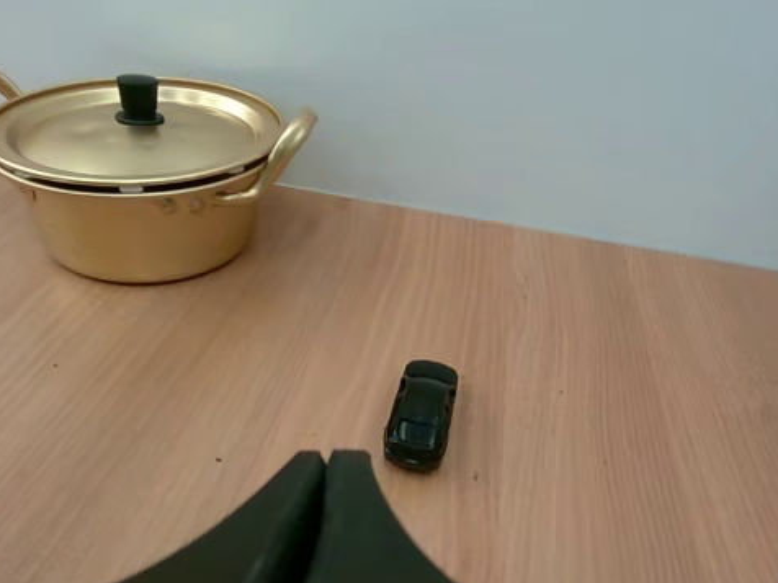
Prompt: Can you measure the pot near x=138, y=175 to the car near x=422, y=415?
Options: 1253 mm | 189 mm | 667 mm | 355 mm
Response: 189 mm

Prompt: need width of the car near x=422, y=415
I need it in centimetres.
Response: 2.7 cm

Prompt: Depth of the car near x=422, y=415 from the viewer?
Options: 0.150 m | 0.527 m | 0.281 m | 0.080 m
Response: 0.281 m

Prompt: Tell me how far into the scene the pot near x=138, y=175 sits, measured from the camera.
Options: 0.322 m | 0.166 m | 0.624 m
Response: 0.322 m

